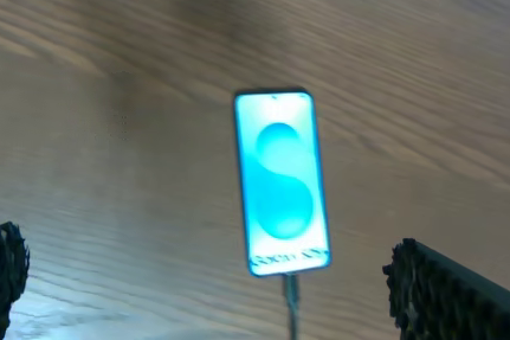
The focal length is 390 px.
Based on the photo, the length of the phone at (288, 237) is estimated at 16 cm.
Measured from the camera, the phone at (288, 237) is 33 cm away.
